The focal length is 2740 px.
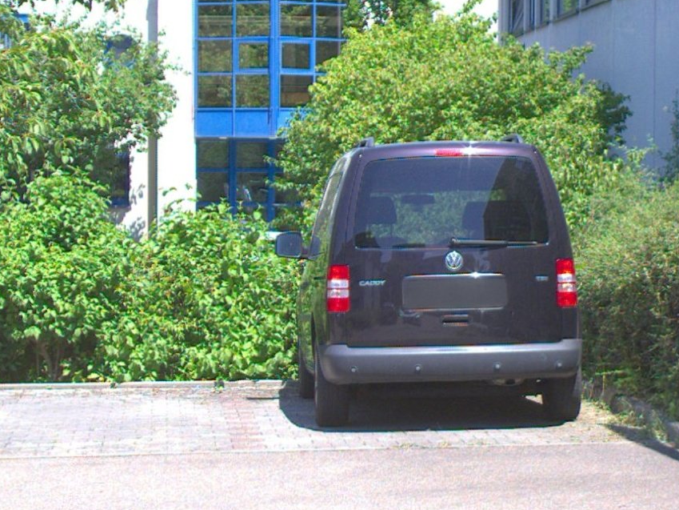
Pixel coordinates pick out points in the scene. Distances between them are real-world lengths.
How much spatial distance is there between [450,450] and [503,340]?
1250 mm

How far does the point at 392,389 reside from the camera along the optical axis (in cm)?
1792

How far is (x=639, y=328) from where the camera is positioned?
64.1 ft

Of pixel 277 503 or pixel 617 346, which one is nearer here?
pixel 277 503

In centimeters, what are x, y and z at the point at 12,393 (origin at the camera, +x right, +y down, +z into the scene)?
(-251, 106, 2101)

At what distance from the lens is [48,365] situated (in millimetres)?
22118

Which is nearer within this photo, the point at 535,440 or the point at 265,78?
the point at 535,440

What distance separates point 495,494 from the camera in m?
14.2

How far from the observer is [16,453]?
16530mm

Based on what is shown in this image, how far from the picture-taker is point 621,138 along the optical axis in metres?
28.6

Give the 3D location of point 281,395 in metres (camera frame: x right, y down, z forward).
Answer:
(-0.44, 1.06, 20.88)

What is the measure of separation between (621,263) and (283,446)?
4587 mm

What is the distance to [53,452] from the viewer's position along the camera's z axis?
16580 mm

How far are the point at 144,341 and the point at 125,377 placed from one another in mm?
316

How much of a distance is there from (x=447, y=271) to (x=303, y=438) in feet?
4.56

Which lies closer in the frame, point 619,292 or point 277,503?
point 277,503

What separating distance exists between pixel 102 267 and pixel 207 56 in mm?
48593

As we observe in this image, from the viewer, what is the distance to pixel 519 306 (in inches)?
680

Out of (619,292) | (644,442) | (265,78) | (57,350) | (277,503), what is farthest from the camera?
(265,78)

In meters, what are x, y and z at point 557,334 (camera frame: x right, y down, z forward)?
(1.37, 0.50, 17.28)

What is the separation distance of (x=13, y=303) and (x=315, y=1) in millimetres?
48322

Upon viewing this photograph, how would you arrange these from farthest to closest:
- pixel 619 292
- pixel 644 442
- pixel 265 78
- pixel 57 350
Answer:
pixel 265 78 → pixel 57 350 → pixel 619 292 → pixel 644 442

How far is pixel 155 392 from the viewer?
69.0 feet
